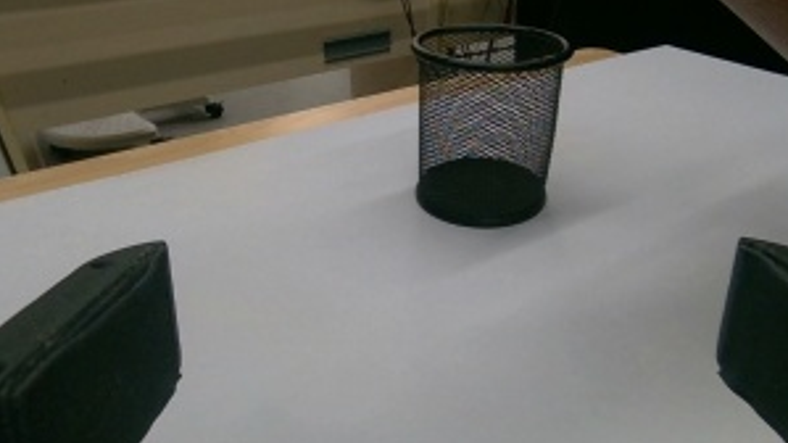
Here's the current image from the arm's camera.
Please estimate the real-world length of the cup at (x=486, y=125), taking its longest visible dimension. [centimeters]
12.6 centimeters
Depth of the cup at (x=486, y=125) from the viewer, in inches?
12.1 inches
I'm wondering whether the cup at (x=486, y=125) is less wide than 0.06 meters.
No
